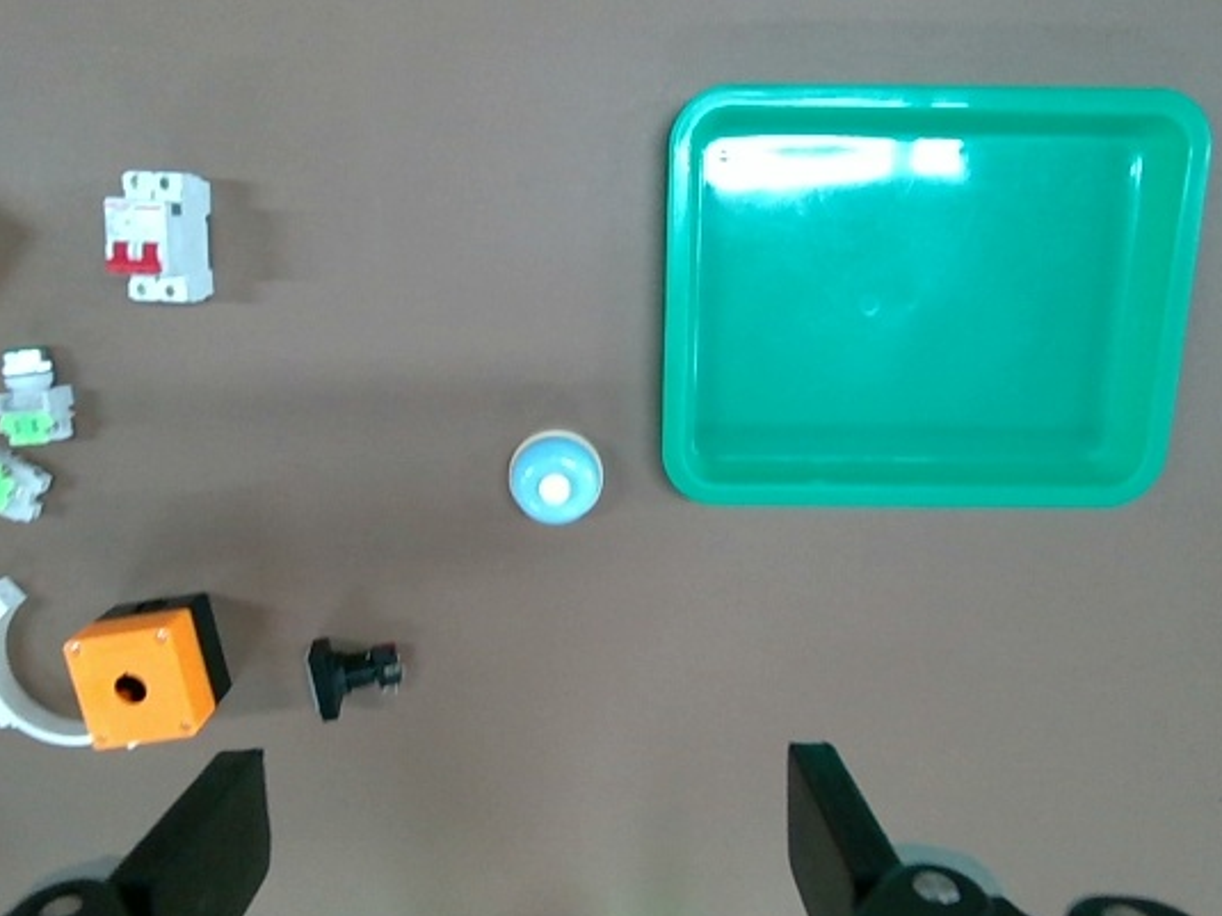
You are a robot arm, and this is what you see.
Set down on a tray, which would leave more free space on it, the orange box at [147, 665] or the green tray at [928, 282]?
Answer:
the orange box
Suppose the arm on whichever side of the frame is closer handles the green tray at [928, 282]. Is that the left-side arm?
Answer:
no
Which would take more copies to span the length of a table: the green tray at [928, 282] or the orange box at [147, 665]?
Answer:
the orange box
